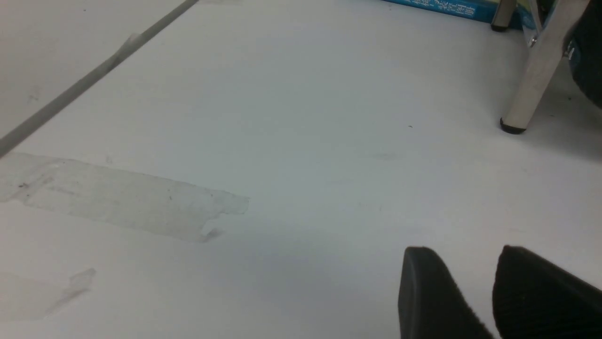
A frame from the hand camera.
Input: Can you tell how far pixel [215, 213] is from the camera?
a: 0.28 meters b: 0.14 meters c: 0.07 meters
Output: a
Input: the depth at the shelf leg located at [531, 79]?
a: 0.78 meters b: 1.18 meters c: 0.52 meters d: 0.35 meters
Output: d
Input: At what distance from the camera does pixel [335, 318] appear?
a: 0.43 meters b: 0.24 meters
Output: b
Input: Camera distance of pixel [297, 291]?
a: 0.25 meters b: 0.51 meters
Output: a
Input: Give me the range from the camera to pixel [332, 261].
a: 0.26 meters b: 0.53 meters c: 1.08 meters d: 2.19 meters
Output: a
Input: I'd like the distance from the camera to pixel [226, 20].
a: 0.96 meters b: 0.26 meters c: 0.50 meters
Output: c
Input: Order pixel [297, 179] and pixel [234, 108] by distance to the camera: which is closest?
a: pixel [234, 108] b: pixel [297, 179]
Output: b
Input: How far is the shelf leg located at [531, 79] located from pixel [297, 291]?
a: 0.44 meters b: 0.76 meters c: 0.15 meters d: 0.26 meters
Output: d
